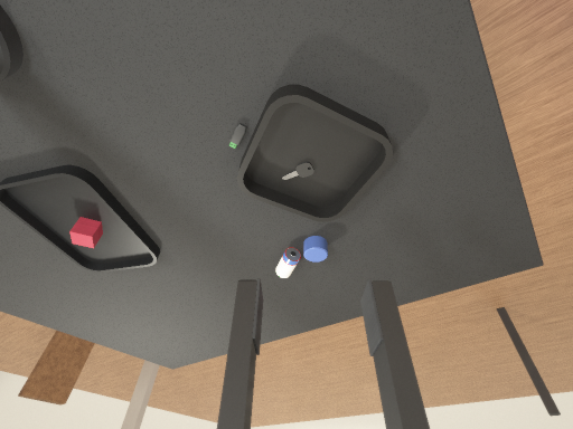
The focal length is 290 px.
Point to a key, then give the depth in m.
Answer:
(300, 171), 0.344 m

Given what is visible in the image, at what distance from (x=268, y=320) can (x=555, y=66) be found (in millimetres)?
1084

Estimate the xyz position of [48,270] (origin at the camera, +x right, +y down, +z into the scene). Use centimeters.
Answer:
(-42.7, 10.2, 52.7)

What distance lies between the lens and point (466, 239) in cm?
43.0

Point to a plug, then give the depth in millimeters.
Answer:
(237,135), 314 millimeters

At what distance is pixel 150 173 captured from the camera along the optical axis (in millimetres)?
361

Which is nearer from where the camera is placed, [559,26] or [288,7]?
[288,7]

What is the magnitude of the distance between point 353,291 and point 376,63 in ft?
1.300

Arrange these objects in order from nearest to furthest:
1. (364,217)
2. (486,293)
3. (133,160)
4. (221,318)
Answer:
(133,160), (364,217), (221,318), (486,293)

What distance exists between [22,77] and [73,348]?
7.120ft

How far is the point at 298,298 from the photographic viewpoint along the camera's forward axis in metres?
0.570

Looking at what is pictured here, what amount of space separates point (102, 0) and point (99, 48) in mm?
40

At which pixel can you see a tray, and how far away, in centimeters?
(316, 144), 32.1 centimeters

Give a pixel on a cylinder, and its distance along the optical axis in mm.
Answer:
[315, 248], 417 mm

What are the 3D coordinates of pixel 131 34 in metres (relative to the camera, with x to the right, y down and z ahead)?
(-0.134, -0.156, 0.253)

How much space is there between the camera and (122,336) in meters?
0.734

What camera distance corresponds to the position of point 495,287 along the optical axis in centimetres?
171.1

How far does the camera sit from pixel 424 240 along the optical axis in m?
0.434

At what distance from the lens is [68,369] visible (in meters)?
1.807

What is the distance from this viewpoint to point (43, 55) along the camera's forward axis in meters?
0.267

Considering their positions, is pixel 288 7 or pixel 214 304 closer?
pixel 288 7

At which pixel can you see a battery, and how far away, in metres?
(288, 263), 0.443 metres

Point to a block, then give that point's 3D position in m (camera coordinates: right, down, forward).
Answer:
(86,232), at (-0.276, 0.025, 0.404)
